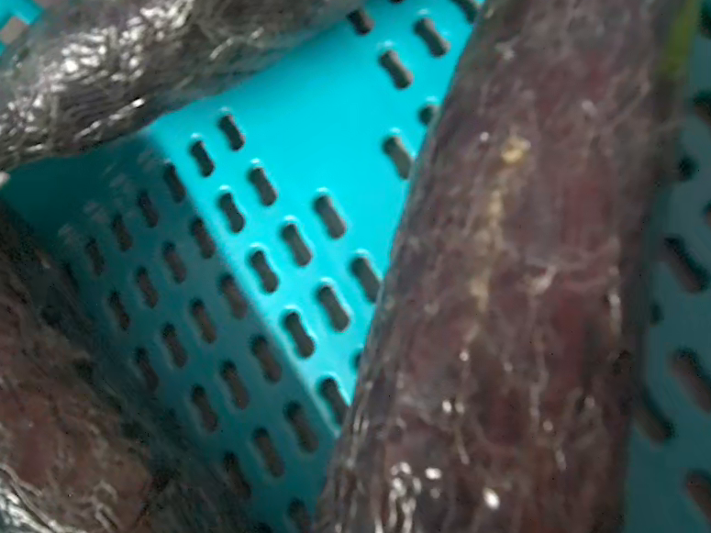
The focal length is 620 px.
What is the distance between the camera and the spot at (504, 223), in metres? Use a full sentence.
The distance from the camera to the spot at (504, 223) is 0.074 m.

Estimate the distance from the camera to the dark purple wrinkled eggplant at (509, 305). (in metres) Use a full sentence.
Relative to the camera, the dark purple wrinkled eggplant at (509, 305) sits at a depth of 0.071 m.

Between the spot at (364, 377) and the spot at (151, 58), which is further from where the shot was taken? Use a full sentence.
Between the spot at (151, 58) and the spot at (364, 377), the object deeper in the scene is the spot at (151, 58).

Based on this photo, what's the distance between the dark purple wrinkled eggplant at (509, 305) and the spot at (130, 85), in metres? Use a full sentence.
The distance separating the dark purple wrinkled eggplant at (509, 305) and the spot at (130, 85) is roughly 0.074 m.

I want to know how far the spot at (327, 348) is from the camera. (in metres) Use a full sentence.
The z-distance from the camera to the spot at (327, 348) is 0.124 m.

Depth ordering question: the spot at (378, 331) in front of the spot at (130, 85) relative to the camera? Reply YES or NO.
YES

